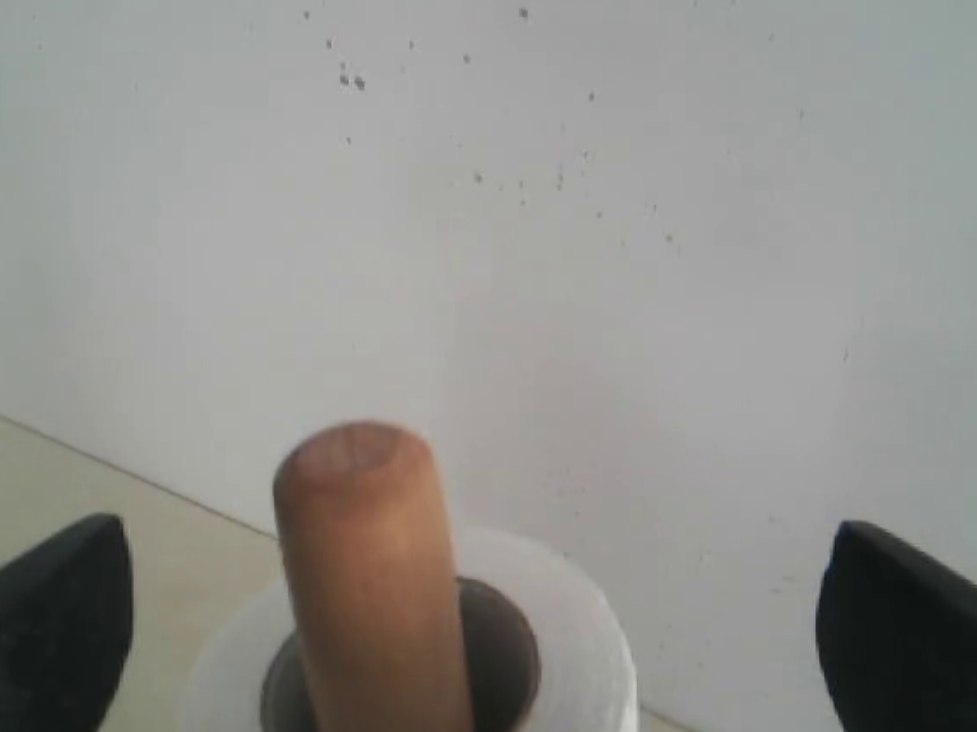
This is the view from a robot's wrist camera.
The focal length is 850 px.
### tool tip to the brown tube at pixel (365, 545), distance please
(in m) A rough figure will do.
0.02 m

